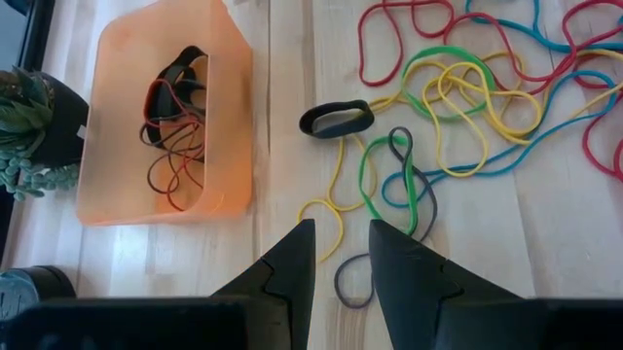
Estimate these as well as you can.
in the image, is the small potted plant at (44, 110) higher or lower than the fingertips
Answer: higher
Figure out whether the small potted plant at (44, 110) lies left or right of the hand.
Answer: left
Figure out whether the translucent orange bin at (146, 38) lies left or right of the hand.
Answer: left
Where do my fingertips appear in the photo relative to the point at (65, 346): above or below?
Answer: above
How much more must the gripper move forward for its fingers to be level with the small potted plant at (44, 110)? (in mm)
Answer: 195 mm
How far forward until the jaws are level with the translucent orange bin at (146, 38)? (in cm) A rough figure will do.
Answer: 23 cm
